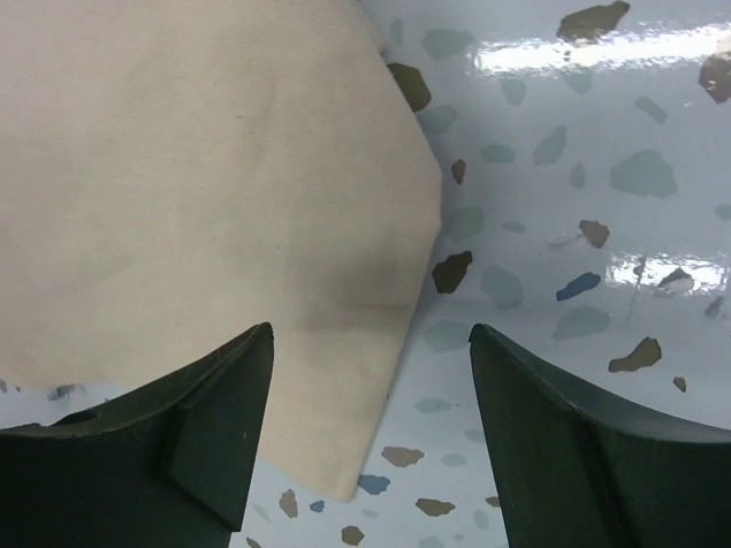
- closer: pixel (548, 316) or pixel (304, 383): pixel (548, 316)
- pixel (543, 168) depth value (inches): 6.1
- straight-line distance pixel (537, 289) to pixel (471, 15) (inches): 3.8
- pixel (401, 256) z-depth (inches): 6.7
